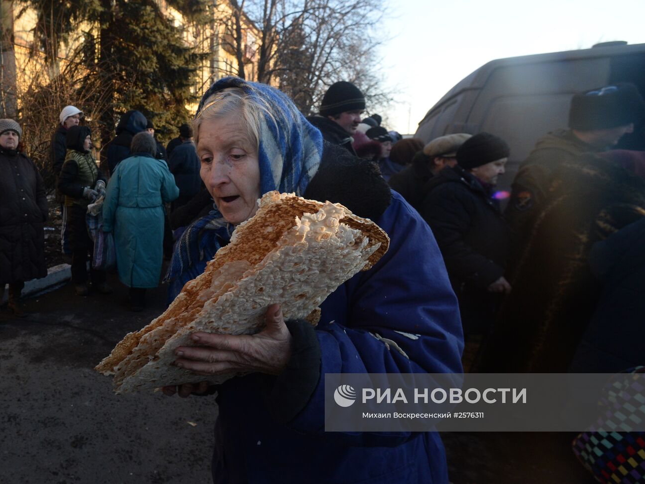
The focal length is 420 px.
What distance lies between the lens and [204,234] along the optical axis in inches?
56.4

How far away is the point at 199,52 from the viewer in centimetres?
1428

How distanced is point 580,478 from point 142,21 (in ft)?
46.7

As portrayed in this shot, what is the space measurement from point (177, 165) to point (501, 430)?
558 centimetres

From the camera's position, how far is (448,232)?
2954 millimetres

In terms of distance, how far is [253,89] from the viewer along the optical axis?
1254 millimetres

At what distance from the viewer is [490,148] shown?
3058 millimetres

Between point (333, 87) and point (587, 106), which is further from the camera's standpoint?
point (333, 87)

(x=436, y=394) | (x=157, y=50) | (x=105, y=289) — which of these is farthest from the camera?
(x=157, y=50)

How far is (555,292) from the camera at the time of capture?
279cm

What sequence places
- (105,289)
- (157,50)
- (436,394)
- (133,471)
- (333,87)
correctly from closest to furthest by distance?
1. (436,394)
2. (133,471)
3. (333,87)
4. (105,289)
5. (157,50)

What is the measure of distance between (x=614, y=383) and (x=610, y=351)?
1.31ft

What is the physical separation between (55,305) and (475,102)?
523 cm

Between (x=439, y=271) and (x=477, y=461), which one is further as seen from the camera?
(x=477, y=461)

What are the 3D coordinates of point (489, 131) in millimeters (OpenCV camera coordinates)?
(1623, -1074, 4089)

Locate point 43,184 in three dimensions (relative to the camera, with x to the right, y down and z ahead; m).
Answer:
(-3.14, -0.65, 4.76)

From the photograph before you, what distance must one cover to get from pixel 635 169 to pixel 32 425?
4.48m

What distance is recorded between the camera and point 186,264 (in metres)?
1.46

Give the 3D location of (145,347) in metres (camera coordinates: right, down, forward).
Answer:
(-0.38, 0.23, 0.92)

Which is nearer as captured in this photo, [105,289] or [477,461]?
[477,461]

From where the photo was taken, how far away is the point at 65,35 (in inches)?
467

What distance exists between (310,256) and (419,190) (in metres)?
3.36

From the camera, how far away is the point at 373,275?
1.10 metres
